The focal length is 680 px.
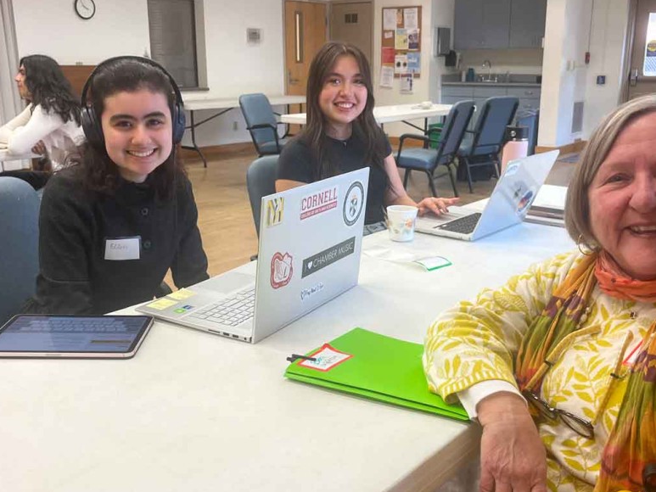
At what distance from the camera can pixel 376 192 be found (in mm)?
2536

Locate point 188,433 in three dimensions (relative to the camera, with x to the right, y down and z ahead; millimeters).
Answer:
(-190, 255, 925)

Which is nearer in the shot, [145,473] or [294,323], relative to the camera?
[145,473]

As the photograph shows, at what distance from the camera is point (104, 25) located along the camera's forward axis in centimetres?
743

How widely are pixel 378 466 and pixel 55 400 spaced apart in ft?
1.65

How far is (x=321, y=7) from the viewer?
32.6 feet

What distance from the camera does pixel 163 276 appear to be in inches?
72.8

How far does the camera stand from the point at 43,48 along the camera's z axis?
6931 millimetres

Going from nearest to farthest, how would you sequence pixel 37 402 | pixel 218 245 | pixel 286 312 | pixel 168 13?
pixel 37 402 → pixel 286 312 → pixel 218 245 → pixel 168 13

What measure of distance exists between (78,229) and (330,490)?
1.05 m

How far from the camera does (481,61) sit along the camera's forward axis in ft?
32.7

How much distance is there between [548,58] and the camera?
8185 millimetres

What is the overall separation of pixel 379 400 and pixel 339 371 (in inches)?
3.6

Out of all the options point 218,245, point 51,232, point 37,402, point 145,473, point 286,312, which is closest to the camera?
point 145,473

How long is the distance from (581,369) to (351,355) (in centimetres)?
37

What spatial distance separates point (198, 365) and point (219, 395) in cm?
12

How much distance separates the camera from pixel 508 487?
89 cm

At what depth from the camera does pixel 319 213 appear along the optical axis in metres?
1.28

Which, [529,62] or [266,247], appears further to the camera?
[529,62]

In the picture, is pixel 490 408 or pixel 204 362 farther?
pixel 204 362

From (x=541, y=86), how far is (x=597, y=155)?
829 cm

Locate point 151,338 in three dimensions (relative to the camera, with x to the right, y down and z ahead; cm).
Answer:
(-33, 17, 125)

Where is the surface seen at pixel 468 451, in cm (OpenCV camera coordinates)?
(20, 29, 94)
